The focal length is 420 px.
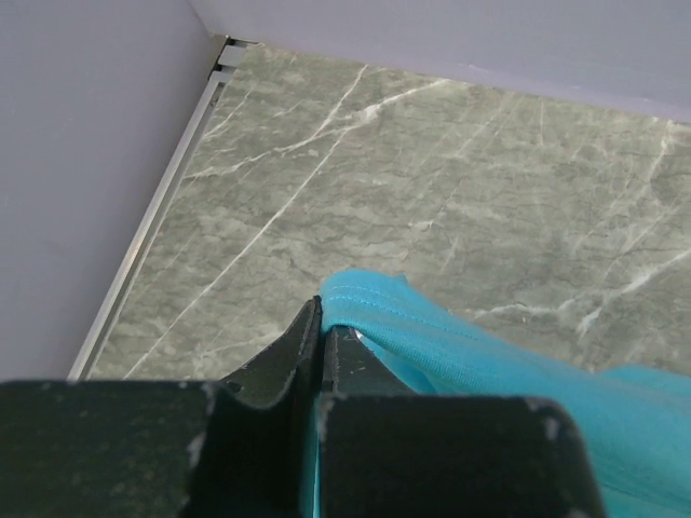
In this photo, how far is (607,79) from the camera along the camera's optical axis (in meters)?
0.28

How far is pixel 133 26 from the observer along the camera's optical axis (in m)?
0.33

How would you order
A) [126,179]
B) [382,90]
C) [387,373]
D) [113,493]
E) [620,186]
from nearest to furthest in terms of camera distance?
1. [113,493]
2. [387,373]
3. [620,186]
4. [382,90]
5. [126,179]

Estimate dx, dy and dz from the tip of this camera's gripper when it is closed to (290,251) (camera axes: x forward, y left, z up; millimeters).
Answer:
(168, 34, 25)

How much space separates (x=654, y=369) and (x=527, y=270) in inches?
3.61

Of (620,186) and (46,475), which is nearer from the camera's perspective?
(46,475)

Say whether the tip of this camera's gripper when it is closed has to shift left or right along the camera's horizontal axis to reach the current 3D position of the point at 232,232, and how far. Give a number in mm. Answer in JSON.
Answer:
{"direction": "left", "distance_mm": 81}

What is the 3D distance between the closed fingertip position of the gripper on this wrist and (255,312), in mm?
173

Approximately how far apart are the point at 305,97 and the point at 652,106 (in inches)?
10.02

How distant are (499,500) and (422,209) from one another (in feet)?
0.94

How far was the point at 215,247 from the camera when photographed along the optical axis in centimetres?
33.1

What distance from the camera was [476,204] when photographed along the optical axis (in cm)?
29.8

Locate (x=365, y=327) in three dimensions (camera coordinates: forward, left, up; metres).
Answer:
(0.136, -0.007, -0.021)

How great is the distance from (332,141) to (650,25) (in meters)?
0.21

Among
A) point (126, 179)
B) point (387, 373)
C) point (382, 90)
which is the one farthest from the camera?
point (126, 179)

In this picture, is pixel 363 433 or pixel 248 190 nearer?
pixel 363 433

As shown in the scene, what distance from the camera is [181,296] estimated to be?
12.83 inches

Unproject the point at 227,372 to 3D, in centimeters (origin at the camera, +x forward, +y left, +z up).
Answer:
(30.3, 8.4, -8.0)

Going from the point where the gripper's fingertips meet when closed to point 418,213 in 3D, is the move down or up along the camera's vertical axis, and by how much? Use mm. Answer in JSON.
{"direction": "up", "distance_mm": 53}

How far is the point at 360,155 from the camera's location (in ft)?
1.07

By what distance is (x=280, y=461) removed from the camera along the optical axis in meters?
0.06

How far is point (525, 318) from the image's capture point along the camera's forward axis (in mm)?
272

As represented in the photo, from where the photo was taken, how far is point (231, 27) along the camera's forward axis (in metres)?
0.39

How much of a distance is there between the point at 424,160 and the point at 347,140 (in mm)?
64

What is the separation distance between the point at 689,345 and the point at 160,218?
0.39m

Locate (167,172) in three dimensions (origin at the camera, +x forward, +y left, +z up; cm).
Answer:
(37.7, 15.8, 8.0)
